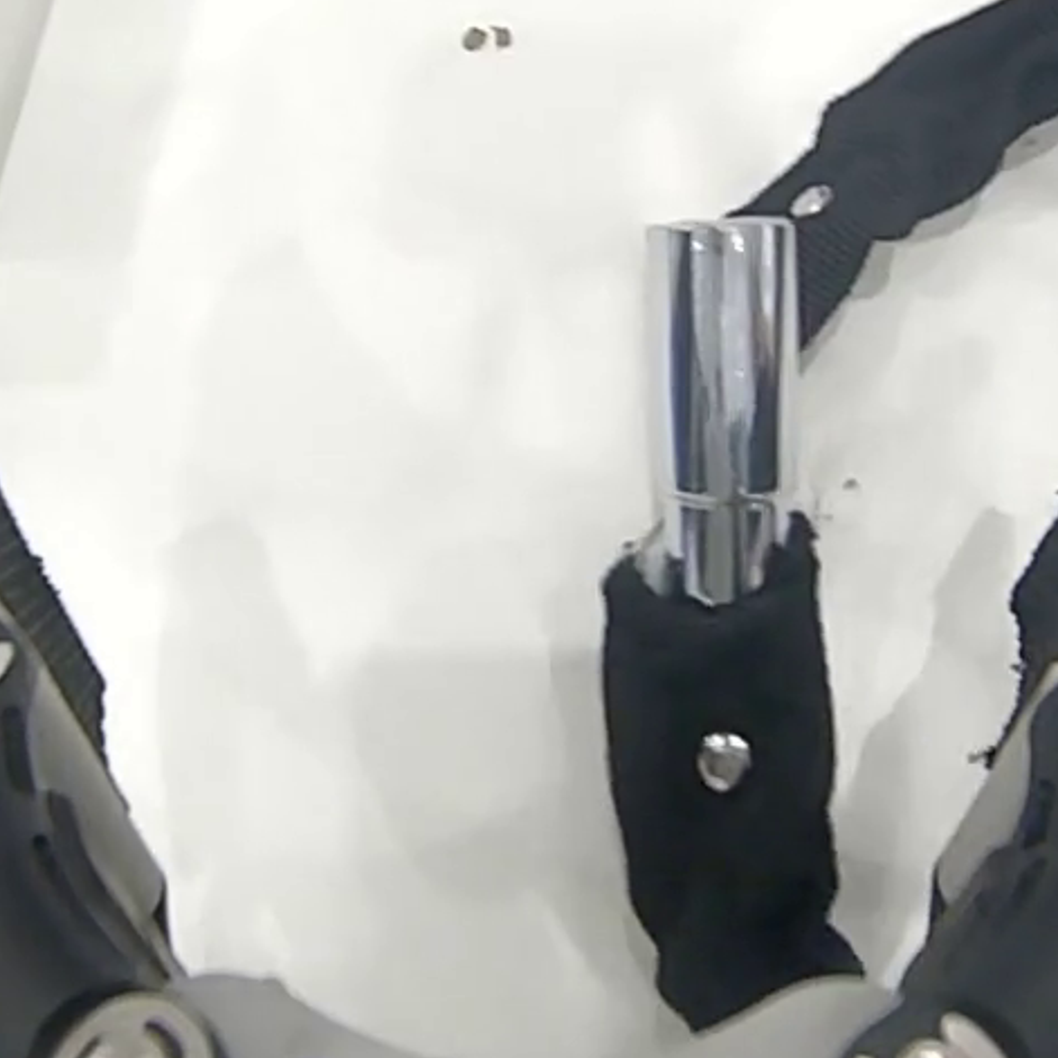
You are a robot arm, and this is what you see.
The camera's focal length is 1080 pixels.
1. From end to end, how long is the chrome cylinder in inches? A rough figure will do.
2 inches
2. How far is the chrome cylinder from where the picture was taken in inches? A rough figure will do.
5 inches
